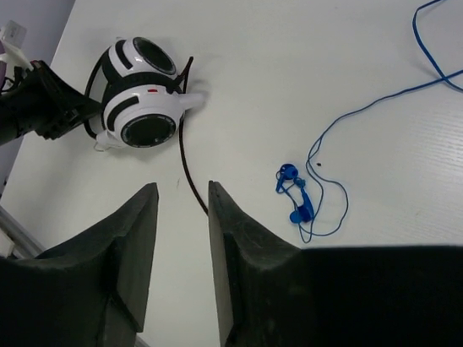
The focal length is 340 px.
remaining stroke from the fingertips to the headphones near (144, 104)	19 cm
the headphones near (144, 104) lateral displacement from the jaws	5 cm left
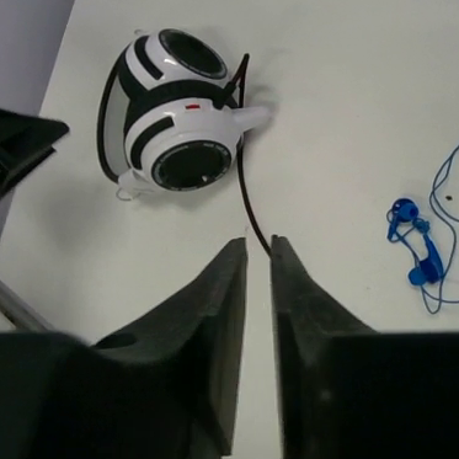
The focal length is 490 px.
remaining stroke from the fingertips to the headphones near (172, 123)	19 cm
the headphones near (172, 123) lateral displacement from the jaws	7 cm left
